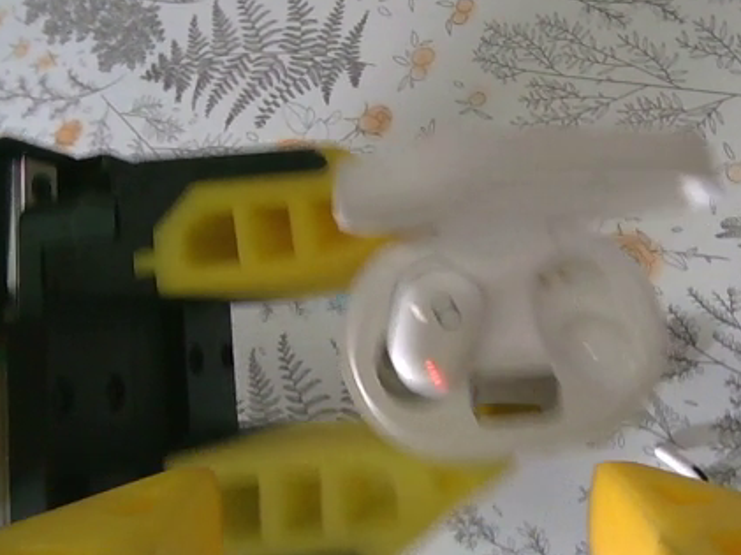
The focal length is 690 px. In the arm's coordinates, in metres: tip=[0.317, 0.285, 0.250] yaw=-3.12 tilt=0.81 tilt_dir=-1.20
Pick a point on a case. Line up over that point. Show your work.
Case: pixel (507, 326)
Where the gripper would land: (463, 489)
Error right in the image ≈ 0.011 m
Error up in the image ≈ 0.027 m
Image right, in the arm's axes = (cos(yaw), sin(yaw)) = (cos(-3.12), sin(-3.12)) = (-1.000, -0.022)
Image up, in the arm's axes = (-sin(yaw), cos(yaw)) = (0.022, -1.000)
Move = error right * image right + error up * image up = 0.011 * (-1.000, -0.022) + 0.027 * (0.022, -1.000) = (-0.010, -0.027) m
New position = tip + move = (0.317, 0.285) + (-0.010, -0.027) = (0.307, 0.258) m
Distance to move = sqrt((-0.010)^2 + (-0.027)^2) = 0.029 m
Lined up before the move (within 0.02 m)? 0.029 >= 0.02, so no
